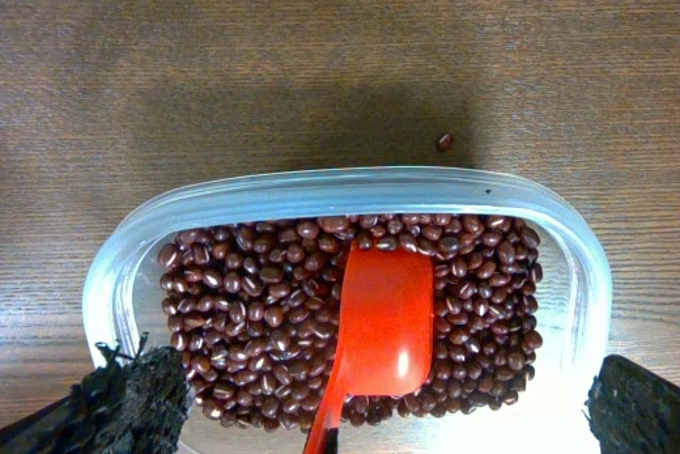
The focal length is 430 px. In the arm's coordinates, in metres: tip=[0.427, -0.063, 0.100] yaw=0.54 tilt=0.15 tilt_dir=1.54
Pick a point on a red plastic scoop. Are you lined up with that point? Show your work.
Red plastic scoop: pixel (386, 331)
Spot straight below the gripper: (383, 282)
Gap right in the picture ≈ 0.001 m
Gap up in the picture ≈ -0.014 m
Picture right, in the arm's axes = (cos(yaw), sin(yaw)) = (cos(0.54), sin(0.54)) = (0.858, 0.514)
Picture up, in the arm's axes = (-sin(yaw), cos(yaw)) = (-0.514, 0.858)
Move = gap right * picture right + gap up * picture up = 0.001 * (0.858, 0.514) + (-0.014) * (-0.514, 0.858) = (0.008, -0.011) m
Goal = tip + move = (0.427, -0.063) + (0.008, -0.011) = (0.435, -0.074) m
Distance to move = sqrt(0.008^2 + (-0.011)^2) = 0.014 m
Lined up (within 0.02 m)? 0.014 < 0.02, so yes
